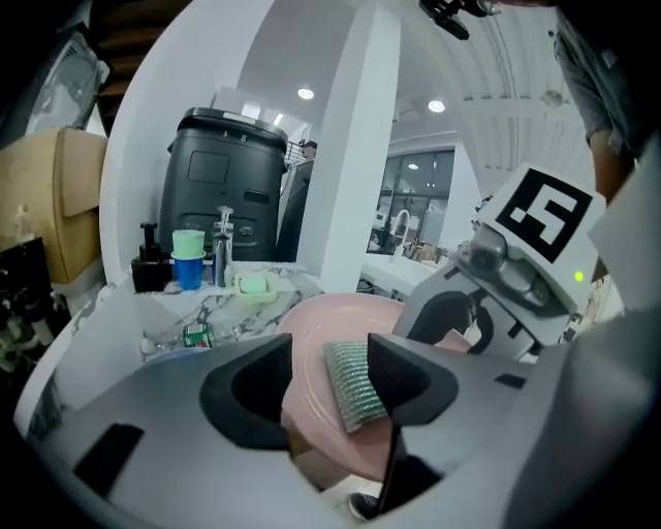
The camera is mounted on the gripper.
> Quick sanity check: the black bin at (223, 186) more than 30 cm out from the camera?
yes
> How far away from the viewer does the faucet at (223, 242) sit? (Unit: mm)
293 mm
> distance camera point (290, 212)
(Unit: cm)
103.9 cm
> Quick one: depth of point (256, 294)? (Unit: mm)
303 mm
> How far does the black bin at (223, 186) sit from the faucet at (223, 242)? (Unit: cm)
41.4 cm
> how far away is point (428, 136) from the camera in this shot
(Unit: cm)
385.5 cm
